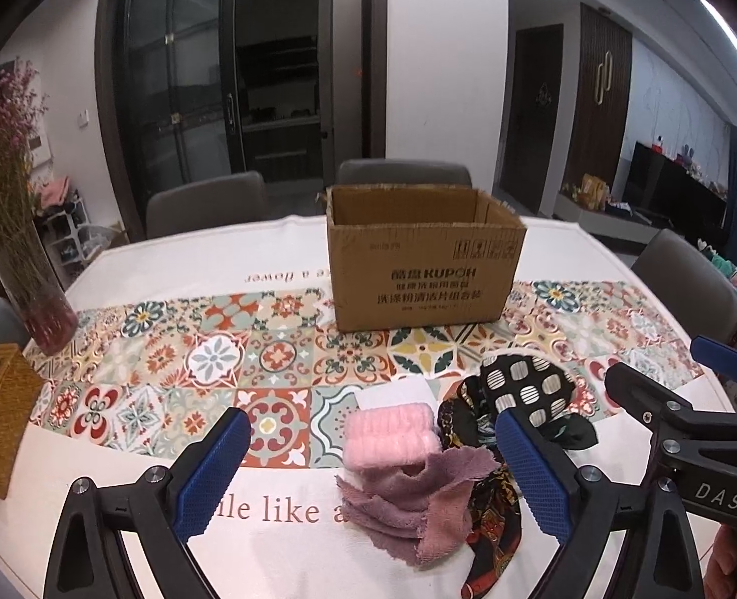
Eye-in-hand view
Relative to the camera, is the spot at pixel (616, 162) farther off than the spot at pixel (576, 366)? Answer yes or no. Yes.
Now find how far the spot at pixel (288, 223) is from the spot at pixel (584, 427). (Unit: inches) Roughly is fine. Around 27 inches.
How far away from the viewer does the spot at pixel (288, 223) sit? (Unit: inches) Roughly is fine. 28 inches from the camera.
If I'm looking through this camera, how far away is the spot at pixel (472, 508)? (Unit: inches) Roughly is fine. About 8 inches.
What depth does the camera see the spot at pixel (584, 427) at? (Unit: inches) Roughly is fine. Close to 9 inches.
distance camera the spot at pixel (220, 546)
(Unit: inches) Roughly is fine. 7 inches from the camera.
